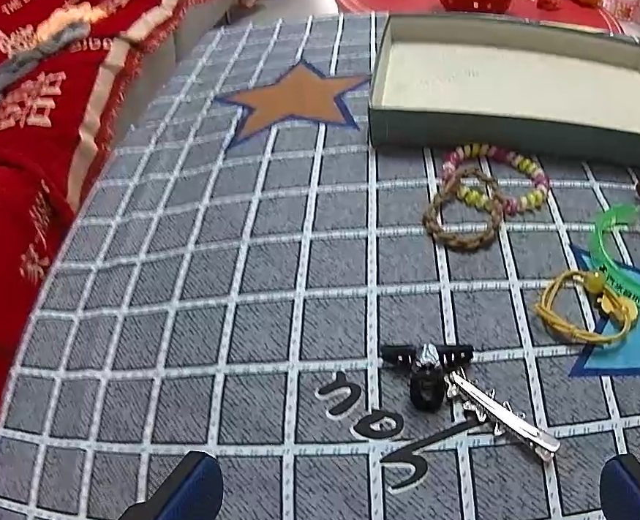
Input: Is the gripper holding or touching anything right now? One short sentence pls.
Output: No, the gripper's jaws are open and nothing is held between them.
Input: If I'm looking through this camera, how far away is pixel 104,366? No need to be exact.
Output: Around 24 centimetres.
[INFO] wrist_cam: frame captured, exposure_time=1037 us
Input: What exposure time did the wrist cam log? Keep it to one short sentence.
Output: The logged exposure time was 1037 us.
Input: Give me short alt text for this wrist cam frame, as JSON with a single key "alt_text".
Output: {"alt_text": "Hair accessories and bracelets beside an open box on a grey checked cloth, with gripper tips at the bottom edge"}
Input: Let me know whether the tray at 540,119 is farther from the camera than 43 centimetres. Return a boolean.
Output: false
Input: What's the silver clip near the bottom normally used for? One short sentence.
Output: It's normally used to hold hair in place.
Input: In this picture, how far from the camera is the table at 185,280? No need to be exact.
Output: 27 centimetres, roughly.
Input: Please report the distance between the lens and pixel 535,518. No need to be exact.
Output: Looks like 15 centimetres.
